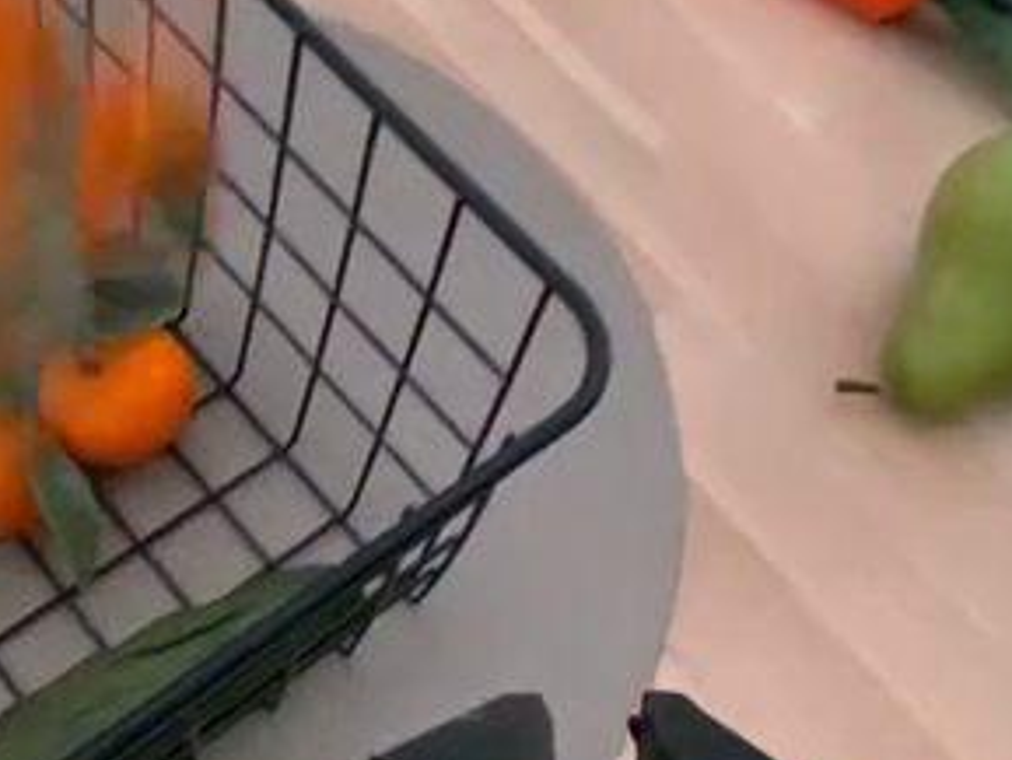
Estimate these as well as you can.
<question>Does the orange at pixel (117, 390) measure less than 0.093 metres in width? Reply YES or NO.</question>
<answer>YES</answer>
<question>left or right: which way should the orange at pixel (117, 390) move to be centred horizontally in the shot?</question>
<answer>Right</answer>
